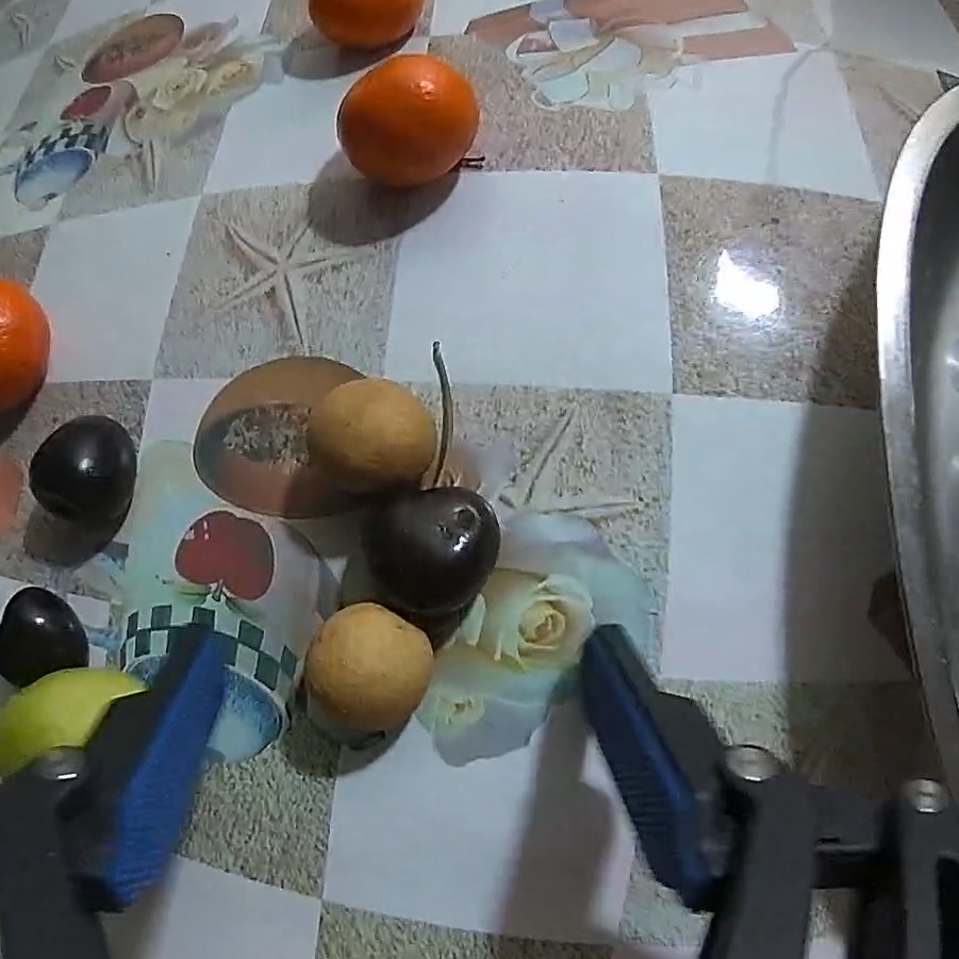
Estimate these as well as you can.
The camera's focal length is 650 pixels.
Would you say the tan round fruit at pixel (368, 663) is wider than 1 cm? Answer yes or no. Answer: Yes
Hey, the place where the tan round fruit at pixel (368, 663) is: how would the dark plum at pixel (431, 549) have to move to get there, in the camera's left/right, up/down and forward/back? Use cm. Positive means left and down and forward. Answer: (1.2, 2.1, -0.5)
